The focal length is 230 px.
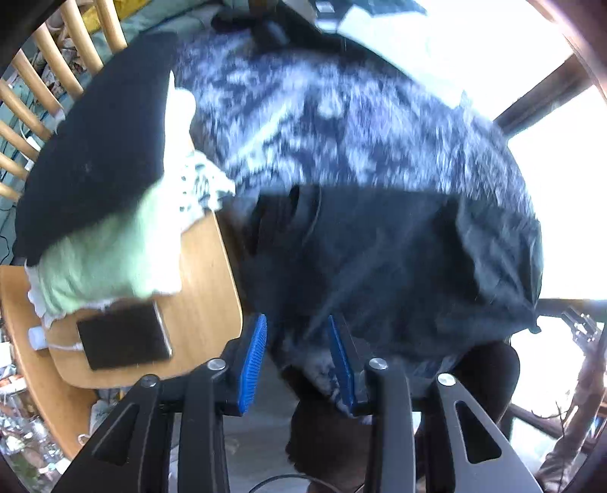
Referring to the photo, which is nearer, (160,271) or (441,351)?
(160,271)

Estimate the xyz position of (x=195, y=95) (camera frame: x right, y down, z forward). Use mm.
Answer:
(-161, -256, 272)

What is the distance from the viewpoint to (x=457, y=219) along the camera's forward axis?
267 millimetres

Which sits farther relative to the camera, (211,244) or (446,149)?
(446,149)

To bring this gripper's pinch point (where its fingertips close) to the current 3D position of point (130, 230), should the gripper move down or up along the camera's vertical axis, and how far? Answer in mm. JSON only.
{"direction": "up", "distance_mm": 58}

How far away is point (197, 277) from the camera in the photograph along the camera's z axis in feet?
0.76

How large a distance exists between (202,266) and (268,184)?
0.416ft

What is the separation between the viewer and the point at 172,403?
0.06 metres

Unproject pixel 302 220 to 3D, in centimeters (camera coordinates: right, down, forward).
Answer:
(0.4, -4.1, 25.1)

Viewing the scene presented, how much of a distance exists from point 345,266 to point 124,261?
0.22m

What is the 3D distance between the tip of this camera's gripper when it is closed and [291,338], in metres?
0.13

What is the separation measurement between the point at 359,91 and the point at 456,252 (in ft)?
0.97

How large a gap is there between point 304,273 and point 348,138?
0.20 m

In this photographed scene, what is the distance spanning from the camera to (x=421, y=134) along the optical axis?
0.31m

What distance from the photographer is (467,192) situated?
0.31 metres

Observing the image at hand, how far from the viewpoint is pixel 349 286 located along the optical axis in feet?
0.82

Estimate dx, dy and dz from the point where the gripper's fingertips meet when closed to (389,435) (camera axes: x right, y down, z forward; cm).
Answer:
(2.3, 1.0, -8.8)

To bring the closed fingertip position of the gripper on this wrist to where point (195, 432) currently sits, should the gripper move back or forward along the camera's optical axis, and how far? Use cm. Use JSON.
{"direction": "back", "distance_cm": 8.7}

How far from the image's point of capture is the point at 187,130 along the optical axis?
220mm

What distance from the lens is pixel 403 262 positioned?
0.26m

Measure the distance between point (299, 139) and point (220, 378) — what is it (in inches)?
11.74

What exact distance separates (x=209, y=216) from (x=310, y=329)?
0.537 ft

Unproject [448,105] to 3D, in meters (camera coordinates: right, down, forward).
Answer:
(0.309, -0.316, 0.325)

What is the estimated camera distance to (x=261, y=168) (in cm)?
27.7
